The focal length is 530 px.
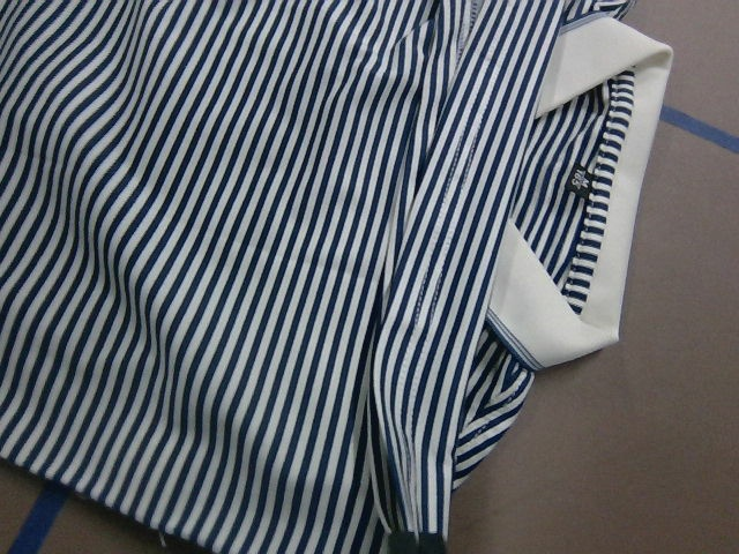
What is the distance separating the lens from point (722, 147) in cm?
29.0

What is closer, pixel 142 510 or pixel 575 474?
pixel 142 510

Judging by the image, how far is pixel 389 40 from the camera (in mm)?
262

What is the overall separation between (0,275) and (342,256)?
0.14 metres

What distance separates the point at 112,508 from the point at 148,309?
0.247ft

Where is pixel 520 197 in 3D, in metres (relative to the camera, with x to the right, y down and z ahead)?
(0.072, -0.037, 0.257)

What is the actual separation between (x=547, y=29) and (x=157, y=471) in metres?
0.27

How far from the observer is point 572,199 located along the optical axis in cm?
25.8

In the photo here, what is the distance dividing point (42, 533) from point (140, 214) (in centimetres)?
12.8

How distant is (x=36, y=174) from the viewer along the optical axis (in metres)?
0.23

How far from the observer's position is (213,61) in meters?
0.25

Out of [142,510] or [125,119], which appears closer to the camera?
[142,510]

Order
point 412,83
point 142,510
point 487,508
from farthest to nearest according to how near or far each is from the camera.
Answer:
point 412,83
point 487,508
point 142,510

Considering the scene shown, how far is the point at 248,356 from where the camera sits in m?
0.21

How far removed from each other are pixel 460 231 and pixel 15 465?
198mm

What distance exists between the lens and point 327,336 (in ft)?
0.72

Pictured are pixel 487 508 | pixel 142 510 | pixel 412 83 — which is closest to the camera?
pixel 142 510

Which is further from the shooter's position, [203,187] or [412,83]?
[412,83]

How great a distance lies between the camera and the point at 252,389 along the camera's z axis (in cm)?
21.0

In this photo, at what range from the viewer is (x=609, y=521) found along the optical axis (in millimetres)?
228

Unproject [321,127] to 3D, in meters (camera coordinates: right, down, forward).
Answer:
(-0.023, -0.068, 0.245)

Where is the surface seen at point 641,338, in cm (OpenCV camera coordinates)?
(12.8, 3.0, 25.3)

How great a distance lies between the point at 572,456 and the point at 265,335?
0.14 m
